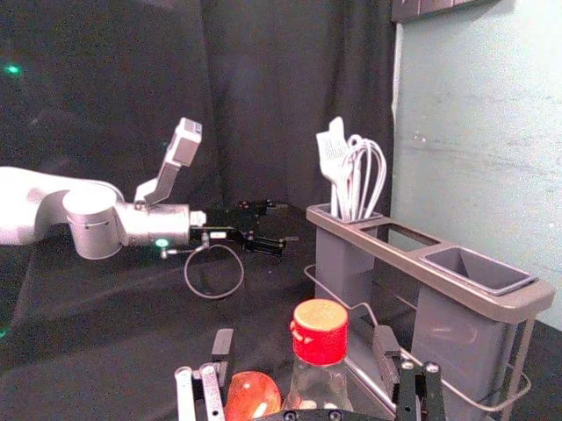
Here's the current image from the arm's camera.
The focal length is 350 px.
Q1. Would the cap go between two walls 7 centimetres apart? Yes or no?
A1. Yes

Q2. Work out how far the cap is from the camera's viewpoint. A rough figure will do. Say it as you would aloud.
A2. Eighteen centimetres

